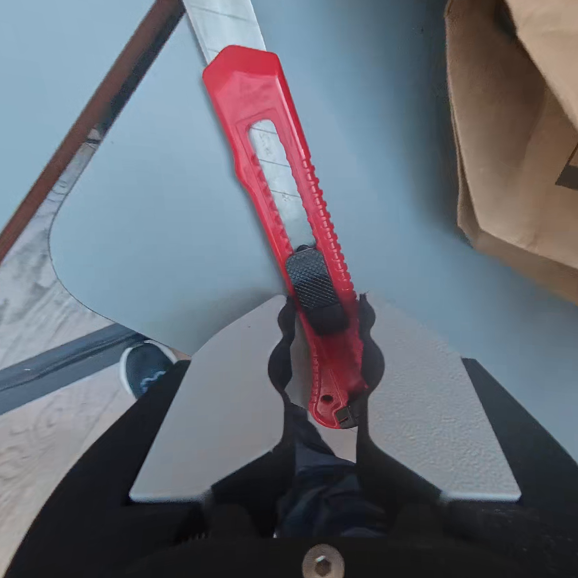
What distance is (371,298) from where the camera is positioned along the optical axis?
0.388ft

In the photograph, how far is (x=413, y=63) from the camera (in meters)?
0.140

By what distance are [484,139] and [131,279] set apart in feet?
0.425

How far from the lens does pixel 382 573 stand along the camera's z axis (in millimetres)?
44

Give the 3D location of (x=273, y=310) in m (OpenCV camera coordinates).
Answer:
(-0.004, 0.008, 0.115)

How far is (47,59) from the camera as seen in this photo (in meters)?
0.113

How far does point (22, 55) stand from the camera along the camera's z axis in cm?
11.1

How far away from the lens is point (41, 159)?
4.65 inches

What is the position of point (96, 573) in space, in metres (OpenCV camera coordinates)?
(-0.028, 0.042, 0.052)

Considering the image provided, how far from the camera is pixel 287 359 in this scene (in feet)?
0.341

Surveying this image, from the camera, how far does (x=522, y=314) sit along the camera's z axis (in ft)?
0.661

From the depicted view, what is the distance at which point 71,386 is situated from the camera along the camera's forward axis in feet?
2.720

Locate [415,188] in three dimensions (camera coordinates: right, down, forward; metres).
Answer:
(0.056, -0.042, 0.155)
